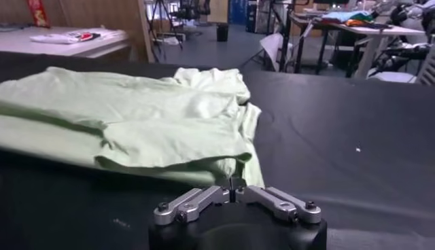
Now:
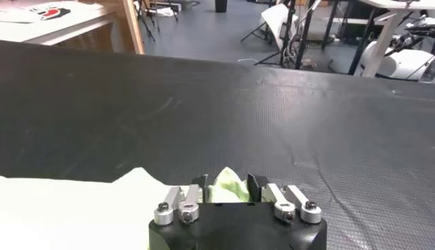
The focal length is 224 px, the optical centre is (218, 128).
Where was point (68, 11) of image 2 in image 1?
[99, 35]
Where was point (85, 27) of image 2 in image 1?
[111, 48]
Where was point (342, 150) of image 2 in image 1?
[309, 114]
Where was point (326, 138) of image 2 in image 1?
[299, 109]
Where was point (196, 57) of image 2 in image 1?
hidden
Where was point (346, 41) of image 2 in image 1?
[340, 66]
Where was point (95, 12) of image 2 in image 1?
[119, 36]
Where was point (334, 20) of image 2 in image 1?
[326, 47]
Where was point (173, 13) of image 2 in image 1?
[178, 42]
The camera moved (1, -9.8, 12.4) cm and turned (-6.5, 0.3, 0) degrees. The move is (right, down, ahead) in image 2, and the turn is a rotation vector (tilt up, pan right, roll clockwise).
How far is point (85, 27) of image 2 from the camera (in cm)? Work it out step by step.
Match in image 1: (111, 48)
Lens distortion: small
Without the rotation = (111, 48) rotated by (6.5, -0.3, 0) degrees = (104, 18)
Parallax in x = 104 - 85 = 19 px
Pixels from centre = 104 - 218 = -114 px
Depth = (focal length * move right - pixels from centre * move ahead) / parallax = (224 * 1 - (-114) * 12.4) / 19 = (224 - (-1413.6)) / 19 = 1637.6 / 19 = 86.2 cm
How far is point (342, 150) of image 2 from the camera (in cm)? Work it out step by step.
Match in image 1: (309, 114)
Lens distortion: small
Without the rotation = (309, 114) rotated by (6.5, -0.3, 0) degrees = (309, 88)
Parallax in y = 88 - 150 = -62 px
Pixels from centre = 88 - 128 = -40 px
Depth = (focal length * move down - pixels from centre * move ahead) / parallax = (224 * (-9.8) - (-40) * 12.4) / (-62) = (-2195.2 - (-496)) / (-62) = -1699.2 / (-62) = 27.4 cm
